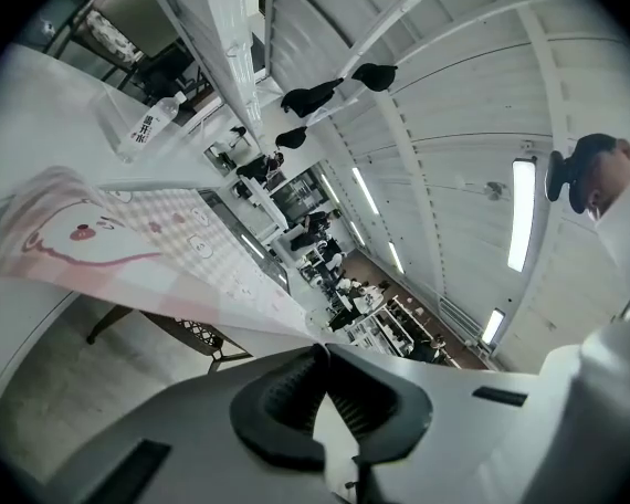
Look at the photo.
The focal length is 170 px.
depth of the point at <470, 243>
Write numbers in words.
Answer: One hundred seventy-four centimetres.
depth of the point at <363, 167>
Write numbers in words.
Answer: Two hundred fourteen centimetres.
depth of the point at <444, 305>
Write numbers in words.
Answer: Two hundred fifty-nine centimetres.
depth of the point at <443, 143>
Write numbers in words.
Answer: One hundred thirty-three centimetres.
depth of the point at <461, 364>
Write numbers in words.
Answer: Two hundred forty-nine centimetres.
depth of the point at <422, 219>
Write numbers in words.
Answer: Two hundred four centimetres.
